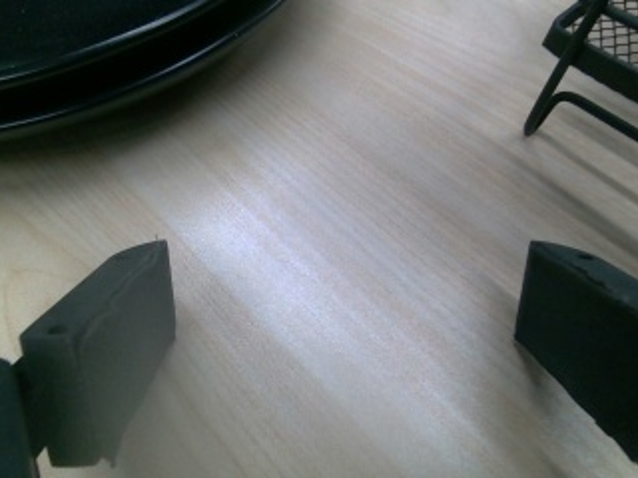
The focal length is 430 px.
[request] What's nearer the camera in this picture, the spot at (136, 313) or the spot at (589, 104)? Return JSON.
[reply] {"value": "spot at (136, 313)"}
[request] What distance is the spot at (489, 291) from the camera at (mm)? Return JSON.
[reply] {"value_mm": 107}
[request] Find out if the spot at (68, 447) is farther than 40 millimetres from the camera
Return JSON.
[reply] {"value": true}
[request] Which of the two, the spot at (160, 391) or the spot at (531, 120), is further from the camera? Return JSON.
[reply] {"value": "spot at (531, 120)"}
[request] If I'm looking through this camera, how far away is the spot at (633, 303) (mm)? Return JSON.
[reply] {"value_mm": 64}
